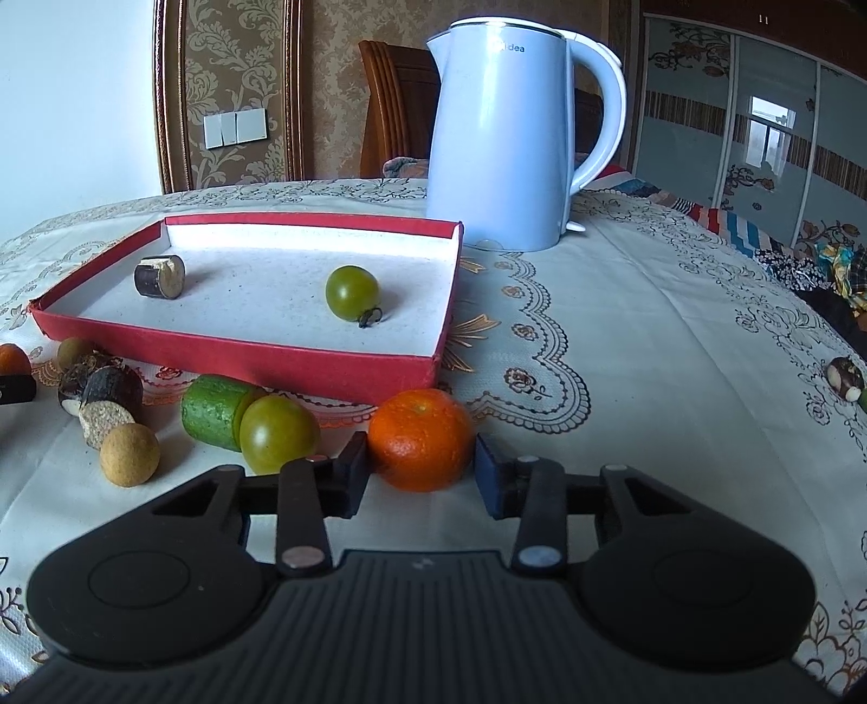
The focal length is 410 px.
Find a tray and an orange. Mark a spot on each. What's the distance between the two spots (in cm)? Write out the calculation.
Tray: pixel (251, 316), depth ≈ 25.5 cm
Orange: pixel (420, 434), depth ≈ 12.6 cm
Offset across the image ≈ 12.3 cm
Depth offset = 25.5 - 12.6 = 12.9 cm
Total distance = √(offset across the image² + depth offset²) = √(12.3² + 12.9²) = 17.8 cm
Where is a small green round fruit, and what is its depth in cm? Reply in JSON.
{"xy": [278, 431], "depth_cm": 14.4}
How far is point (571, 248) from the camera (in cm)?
39.2
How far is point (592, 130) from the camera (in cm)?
196.0
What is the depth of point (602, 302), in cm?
29.2
